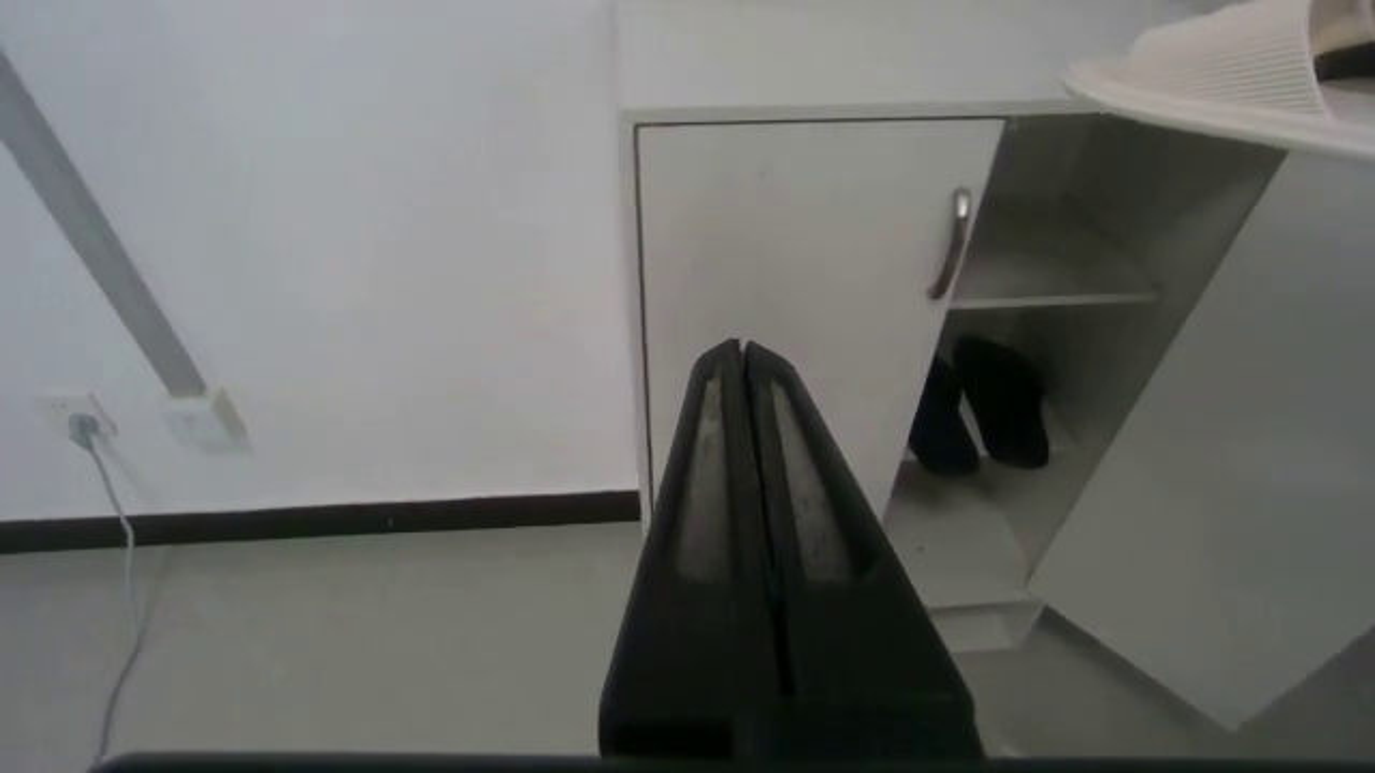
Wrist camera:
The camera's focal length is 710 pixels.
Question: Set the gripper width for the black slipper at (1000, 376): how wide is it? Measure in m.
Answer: Maybe 0.086 metres.

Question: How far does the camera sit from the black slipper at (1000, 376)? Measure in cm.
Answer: 81.9 centimetres or so.

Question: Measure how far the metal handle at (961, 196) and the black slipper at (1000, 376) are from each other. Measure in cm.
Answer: They're about 41.1 centimetres apart.

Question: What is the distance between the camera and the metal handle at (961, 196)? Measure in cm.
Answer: Close to 46.8 centimetres.

